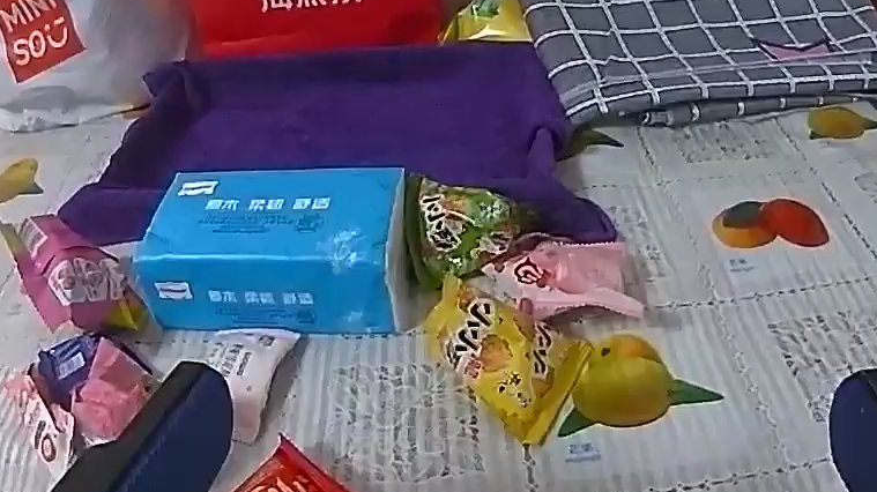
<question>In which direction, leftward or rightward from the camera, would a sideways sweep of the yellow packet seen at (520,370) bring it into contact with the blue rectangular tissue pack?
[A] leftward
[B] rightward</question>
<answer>A</answer>
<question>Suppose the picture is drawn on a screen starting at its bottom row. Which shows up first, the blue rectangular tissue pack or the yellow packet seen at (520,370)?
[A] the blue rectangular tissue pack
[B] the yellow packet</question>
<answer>B</answer>
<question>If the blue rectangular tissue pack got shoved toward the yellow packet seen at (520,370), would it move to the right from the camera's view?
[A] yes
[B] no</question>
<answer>A</answer>
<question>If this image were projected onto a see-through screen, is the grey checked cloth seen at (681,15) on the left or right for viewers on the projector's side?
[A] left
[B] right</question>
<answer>B</answer>
